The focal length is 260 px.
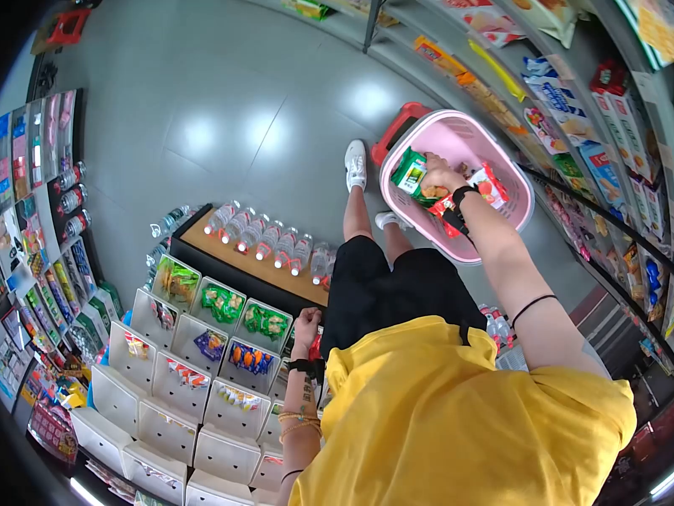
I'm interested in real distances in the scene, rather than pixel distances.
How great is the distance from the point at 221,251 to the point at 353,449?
110.9cm

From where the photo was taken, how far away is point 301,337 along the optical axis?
665mm

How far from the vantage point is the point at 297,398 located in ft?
1.71

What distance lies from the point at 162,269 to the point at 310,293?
0.71 m

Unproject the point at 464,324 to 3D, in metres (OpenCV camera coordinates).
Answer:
(0.270, 0.156, 0.494)

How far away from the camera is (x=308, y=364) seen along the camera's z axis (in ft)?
2.01

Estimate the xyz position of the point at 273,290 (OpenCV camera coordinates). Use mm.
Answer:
(-296, 175, 1178)

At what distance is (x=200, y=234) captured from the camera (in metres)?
1.14

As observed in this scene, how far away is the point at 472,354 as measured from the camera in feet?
1.30

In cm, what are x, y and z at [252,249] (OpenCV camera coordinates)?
(-41.5, -1.5, 123.2)

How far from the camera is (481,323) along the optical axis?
1.714 feet

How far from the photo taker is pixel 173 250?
1.04 metres

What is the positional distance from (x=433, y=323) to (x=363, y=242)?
0.44 meters

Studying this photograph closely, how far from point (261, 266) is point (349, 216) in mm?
488

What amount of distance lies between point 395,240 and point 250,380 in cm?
93.3

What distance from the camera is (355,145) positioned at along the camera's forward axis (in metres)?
1.16

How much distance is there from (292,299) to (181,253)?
0.57 m

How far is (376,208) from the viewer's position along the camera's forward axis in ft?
4.43
